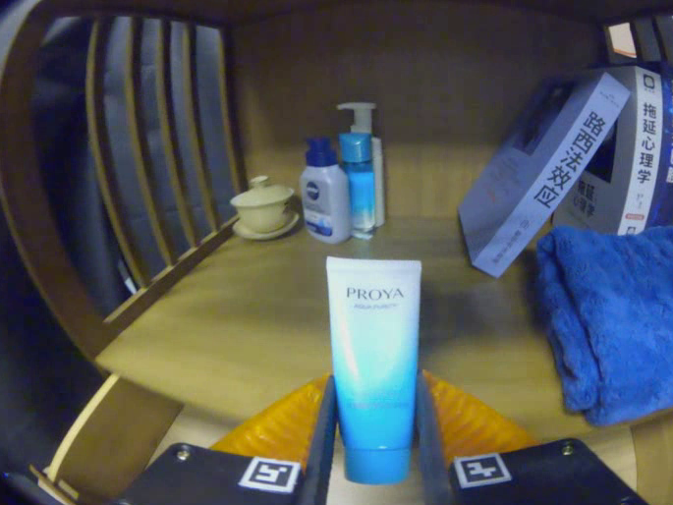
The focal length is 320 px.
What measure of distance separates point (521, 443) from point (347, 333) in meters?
0.078

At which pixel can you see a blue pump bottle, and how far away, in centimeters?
[359,170], 35.5 centimeters

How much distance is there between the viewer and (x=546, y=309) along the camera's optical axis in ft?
0.646

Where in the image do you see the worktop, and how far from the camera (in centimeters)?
(232, 322), 27.0 centimeters

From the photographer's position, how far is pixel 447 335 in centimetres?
22.6

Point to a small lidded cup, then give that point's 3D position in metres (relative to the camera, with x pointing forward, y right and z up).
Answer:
(262,202), at (0.389, -0.093, 0.070)

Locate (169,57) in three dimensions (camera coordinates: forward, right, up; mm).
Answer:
(267, -207, 258)

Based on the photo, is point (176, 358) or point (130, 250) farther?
point (130, 250)

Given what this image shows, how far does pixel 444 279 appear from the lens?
29.6cm

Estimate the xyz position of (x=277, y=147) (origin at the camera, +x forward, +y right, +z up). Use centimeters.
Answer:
(45.0, -9.1, 17.7)

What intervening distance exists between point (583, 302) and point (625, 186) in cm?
15.7

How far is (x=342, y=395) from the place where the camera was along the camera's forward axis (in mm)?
119

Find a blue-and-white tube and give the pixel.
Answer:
(373, 362)

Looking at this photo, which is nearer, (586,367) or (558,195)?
(586,367)

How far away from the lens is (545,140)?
0.236 meters

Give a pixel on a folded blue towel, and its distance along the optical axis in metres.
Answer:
[635,322], 0.120 metres

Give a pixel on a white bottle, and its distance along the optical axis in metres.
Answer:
(325, 202), 0.362 metres

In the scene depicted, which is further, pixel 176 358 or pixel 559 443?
pixel 176 358

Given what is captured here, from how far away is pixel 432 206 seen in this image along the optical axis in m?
0.436

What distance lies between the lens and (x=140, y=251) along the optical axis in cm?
29.9

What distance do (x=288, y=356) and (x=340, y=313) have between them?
0.129 metres

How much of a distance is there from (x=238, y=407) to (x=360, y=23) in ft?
1.609

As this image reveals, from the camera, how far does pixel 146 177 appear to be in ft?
0.950
